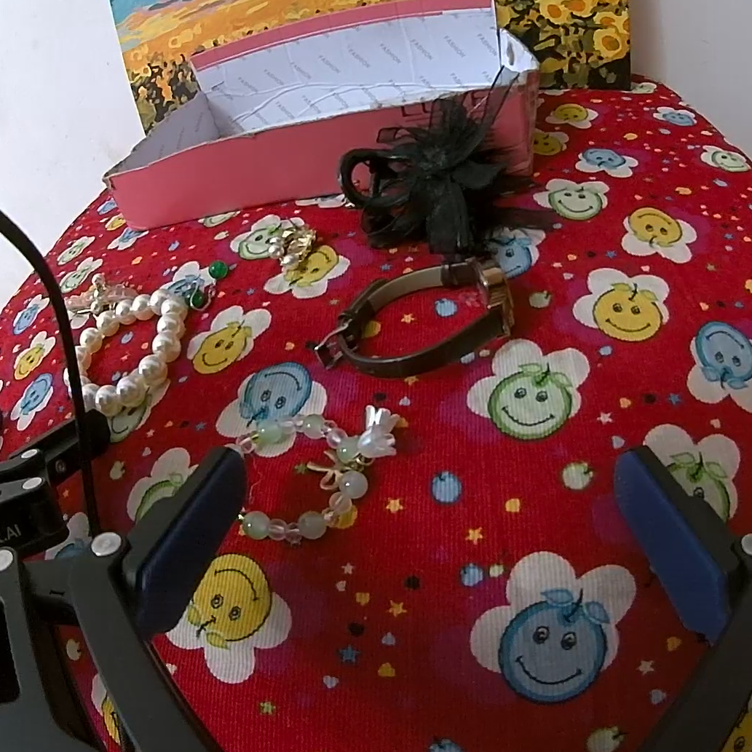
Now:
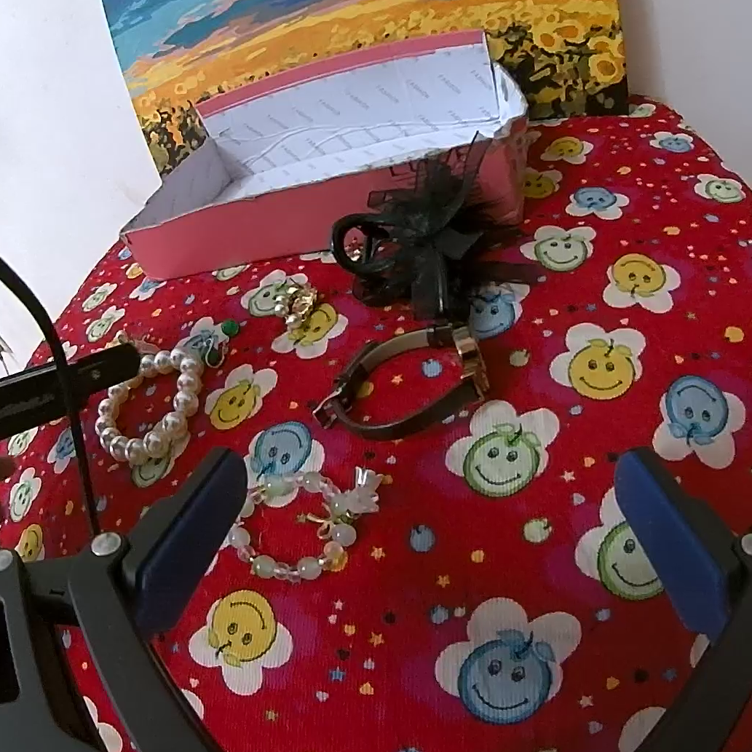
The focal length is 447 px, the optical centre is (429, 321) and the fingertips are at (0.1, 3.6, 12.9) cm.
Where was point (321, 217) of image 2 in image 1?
[325, 154]
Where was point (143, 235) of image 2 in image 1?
[128, 178]
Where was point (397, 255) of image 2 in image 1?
[411, 189]
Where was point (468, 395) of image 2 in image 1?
[490, 331]
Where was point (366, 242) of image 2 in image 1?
[373, 182]
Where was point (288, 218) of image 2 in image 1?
[288, 156]
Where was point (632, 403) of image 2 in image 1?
[663, 346]
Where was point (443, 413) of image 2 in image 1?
[462, 351]
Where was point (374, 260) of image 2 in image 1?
[384, 196]
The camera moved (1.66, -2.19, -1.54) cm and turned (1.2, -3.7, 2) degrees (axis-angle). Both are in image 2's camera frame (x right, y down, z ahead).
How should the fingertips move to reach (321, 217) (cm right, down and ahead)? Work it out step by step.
In image 1: (325, 154)
Lens distortion: too large to triangulate
Estimated depth: about 24.8 cm
Right of the camera: about -6.2 cm
Down from the camera: about -6.0 cm
From the fingertips = (right, down, depth) - fingertips = (-6.2, -6.0, 24.8) - (0.1, 3.6, 12.9) = (-6.3, -9.6, 11.9) cm
Would the fingertips close on that exact spot? no
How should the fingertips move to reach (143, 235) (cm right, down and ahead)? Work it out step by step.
In image 1: (128, 178)
Lens distortion: too large to triangulate
Estimated depth: about 26.5 cm
Right of the camera: about -20.2 cm
Down from the camera: about -6.1 cm
From the fingertips = (right, down, depth) - fingertips = (-20.2, -6.1, 26.5) - (0.1, 3.6, 12.9) = (-20.3, -9.7, 13.6) cm
Would the fingertips close on that exact spot? no
